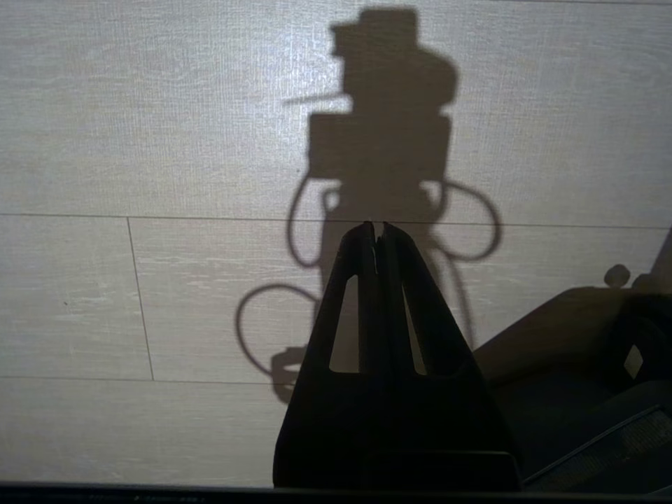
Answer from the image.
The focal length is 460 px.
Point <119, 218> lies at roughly 44.6 cm from the camera.
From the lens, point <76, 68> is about 39.5 cm away.
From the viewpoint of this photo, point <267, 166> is 42.7 cm away.
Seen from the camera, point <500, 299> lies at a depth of 48.0 cm.
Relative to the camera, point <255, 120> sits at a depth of 41.2 cm.
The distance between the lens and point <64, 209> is 44.3 cm.
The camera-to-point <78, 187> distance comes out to 43.4 cm.
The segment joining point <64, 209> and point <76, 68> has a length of 13.4 cm.
